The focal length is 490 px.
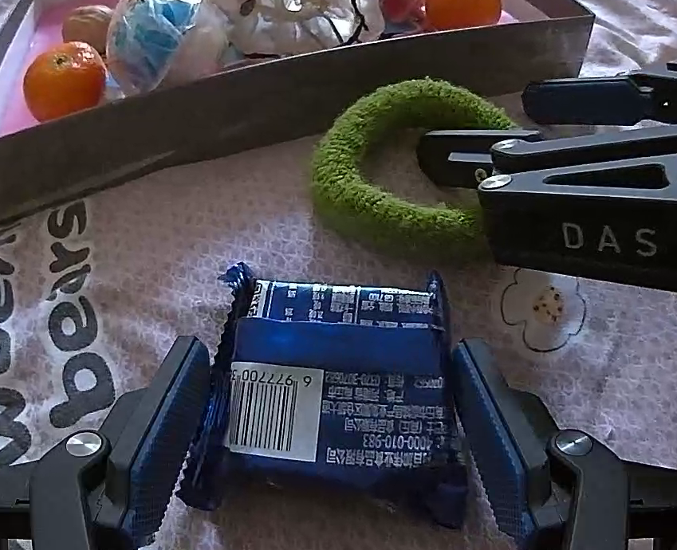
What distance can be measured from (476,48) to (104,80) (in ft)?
0.54

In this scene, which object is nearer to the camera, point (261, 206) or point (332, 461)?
point (332, 461)

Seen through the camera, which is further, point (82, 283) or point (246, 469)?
point (82, 283)

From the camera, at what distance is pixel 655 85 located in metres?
0.14

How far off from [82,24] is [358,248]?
20.2cm

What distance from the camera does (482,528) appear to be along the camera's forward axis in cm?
10.9

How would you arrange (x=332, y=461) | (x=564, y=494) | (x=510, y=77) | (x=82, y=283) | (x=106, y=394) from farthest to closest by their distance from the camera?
(x=510, y=77), (x=82, y=283), (x=106, y=394), (x=332, y=461), (x=564, y=494)

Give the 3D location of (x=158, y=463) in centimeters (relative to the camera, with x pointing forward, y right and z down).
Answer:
(8.2, -3.3, 3.5)

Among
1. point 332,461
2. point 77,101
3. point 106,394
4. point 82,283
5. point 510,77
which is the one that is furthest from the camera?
point 510,77

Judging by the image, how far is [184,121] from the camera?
170 mm

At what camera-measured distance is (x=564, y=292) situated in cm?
14.7

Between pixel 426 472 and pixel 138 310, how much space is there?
0.310 feet

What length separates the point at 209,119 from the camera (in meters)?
0.17

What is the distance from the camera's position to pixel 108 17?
222mm

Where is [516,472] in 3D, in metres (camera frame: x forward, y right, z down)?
(0.074, 0.029, 0.034)

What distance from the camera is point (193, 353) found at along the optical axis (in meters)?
0.11

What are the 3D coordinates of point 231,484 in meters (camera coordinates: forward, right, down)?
(0.116, -0.027, 0.054)

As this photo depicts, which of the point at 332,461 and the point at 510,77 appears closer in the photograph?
the point at 332,461

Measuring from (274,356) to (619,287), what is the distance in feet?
0.38

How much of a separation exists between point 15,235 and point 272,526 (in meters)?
0.14

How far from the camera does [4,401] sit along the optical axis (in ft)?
0.40

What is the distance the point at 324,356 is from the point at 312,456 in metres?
0.02

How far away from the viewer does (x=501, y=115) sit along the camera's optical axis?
0.17 metres
